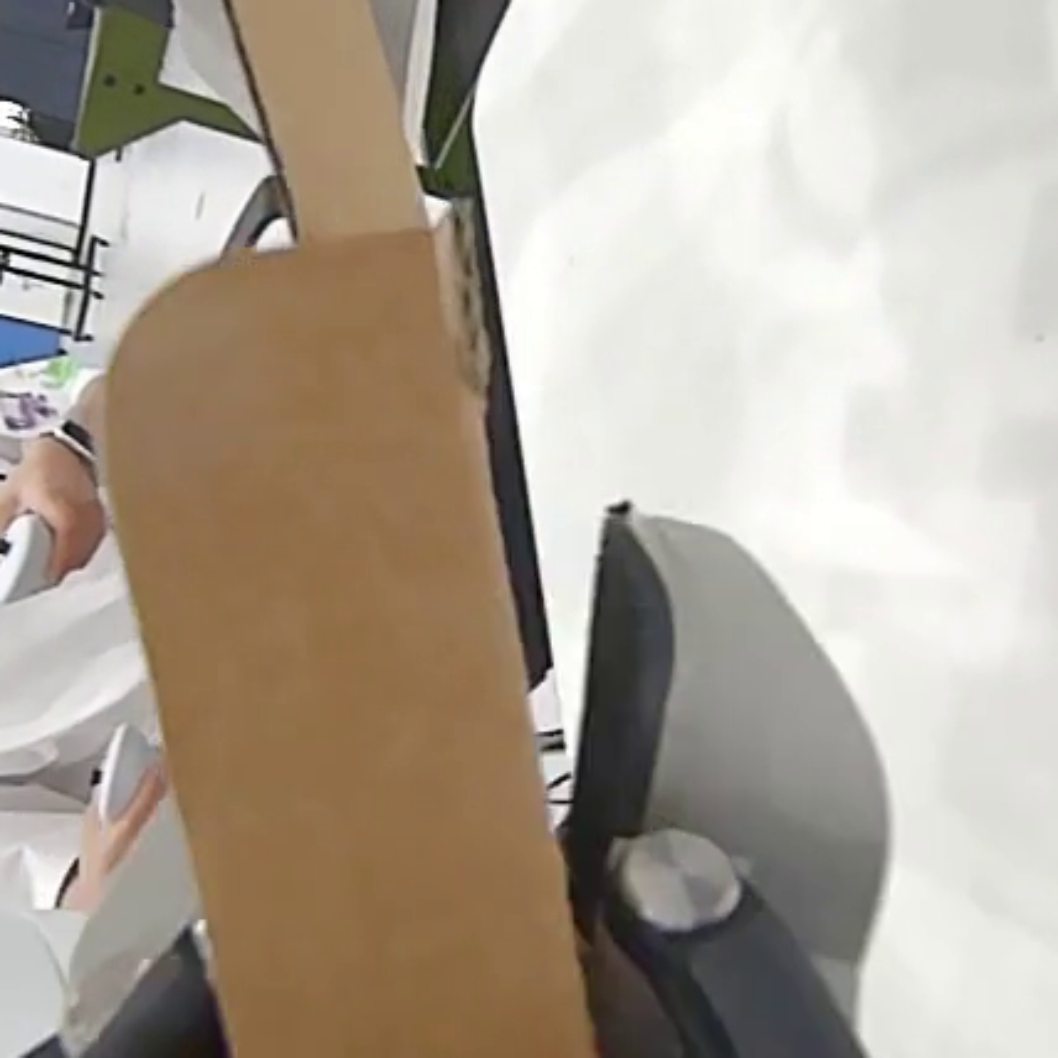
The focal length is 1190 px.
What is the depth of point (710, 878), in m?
0.092
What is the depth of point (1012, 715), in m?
0.273
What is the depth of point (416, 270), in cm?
7.6
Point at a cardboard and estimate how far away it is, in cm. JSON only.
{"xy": [297, 468], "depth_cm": 7.3}
